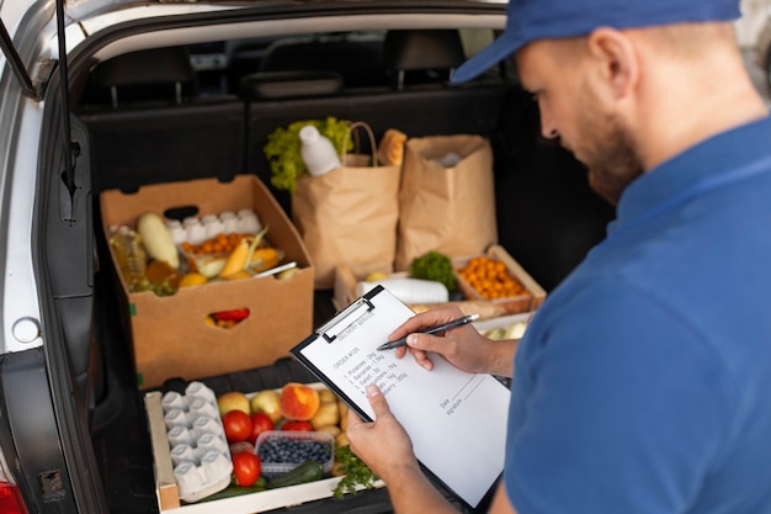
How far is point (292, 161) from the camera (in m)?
2.785
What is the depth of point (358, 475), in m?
1.952
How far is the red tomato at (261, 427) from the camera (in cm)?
219.9
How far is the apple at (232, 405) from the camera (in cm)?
223.6
